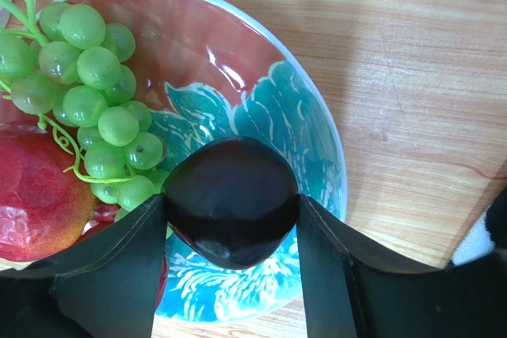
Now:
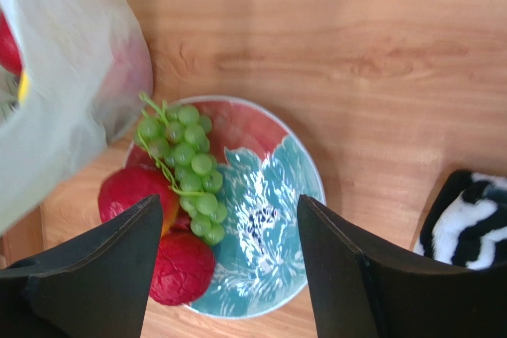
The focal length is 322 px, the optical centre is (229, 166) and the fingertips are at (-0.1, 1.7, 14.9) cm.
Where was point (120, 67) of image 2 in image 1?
out of view
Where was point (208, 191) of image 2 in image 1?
[138, 170]
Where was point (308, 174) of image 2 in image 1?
[316, 132]
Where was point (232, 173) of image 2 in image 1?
[182, 126]
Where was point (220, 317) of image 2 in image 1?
[185, 322]
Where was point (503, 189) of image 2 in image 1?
out of view
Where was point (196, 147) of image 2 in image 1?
[107, 91]
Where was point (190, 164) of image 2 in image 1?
[96, 127]
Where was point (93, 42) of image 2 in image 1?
out of view
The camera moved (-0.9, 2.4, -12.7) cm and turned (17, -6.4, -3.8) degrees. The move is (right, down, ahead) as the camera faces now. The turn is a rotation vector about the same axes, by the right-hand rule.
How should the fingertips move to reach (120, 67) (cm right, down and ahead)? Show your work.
In image 1: out of view, so can't triangulate
Estimated depth ≈ 27.6 cm
Right of the camera ≈ -9.5 cm
Down from the camera ≈ -8.5 cm
Offset = (right, down, depth) − fingertips = (-9.5, -8.5, 27.6) − (-0.1, 1.7, 14.9) = (-9.4, -10.2, 12.7) cm
Would the fingertips close on that exact spot? no
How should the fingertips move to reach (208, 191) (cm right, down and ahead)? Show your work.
In image 1: (138, 170)
Lens distortion: small
Without the rotation = (138, 170) rotated by (-17, 6.4, 3.8) degrees = (169, 262)
Parallax in y = 262 − 191 = 71 px
Pixels from centre = 262 − 166 = 96 px
Depth = (focal length × move down − pixels from centre × move ahead) ÷ parallax = (322 × 2.4 − 96 × (-12.7)) ÷ 71 = (772.8 − (-1219.2)) ÷ 71 = 1992 ÷ 71 = 28.1 cm
Right of the camera = (x − centre x) × depth ÷ focal length = (208 − 229) × 28.1 ÷ 322 = -1.8 cm
Down from the camera = (y − centre y) × depth ÷ focal length = (191 − 166) × 28.1 ÷ 322 = 2.2 cm
Offset = (right, down, depth) − fingertips = (-1.8, 2.2, 28.1) − (-0.1, 1.7, 14.9) = (-1.7, 0.5, 13.2) cm
Would the fingertips close on that exact spot? no
